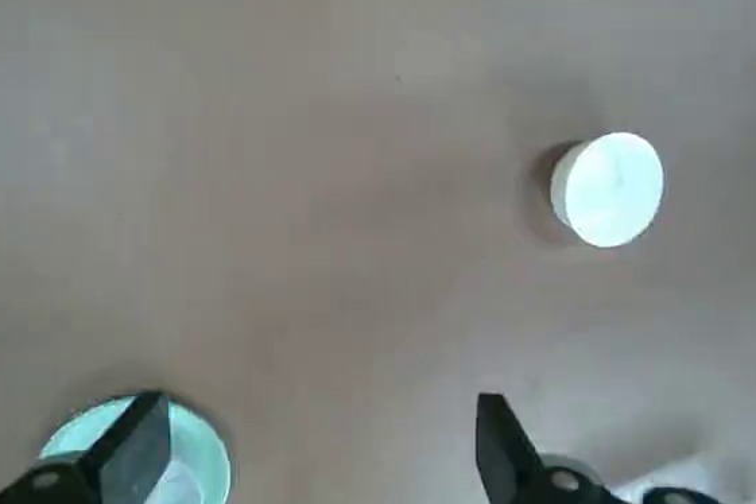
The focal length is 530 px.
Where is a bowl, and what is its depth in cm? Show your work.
Position in the image: (609, 189)
Opposite edges: (551, 205), (663, 177)
Size in the image = √((663 − 551)² + (205 − 177)²) = 115 px
True size ≈ 11.9 cm
Depth = focal length × true size ÷ size in the image = 530 × 11.9 ÷ 115 = 54.8 cm
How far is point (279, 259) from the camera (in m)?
0.515
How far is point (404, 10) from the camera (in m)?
0.495
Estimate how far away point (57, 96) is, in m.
0.440
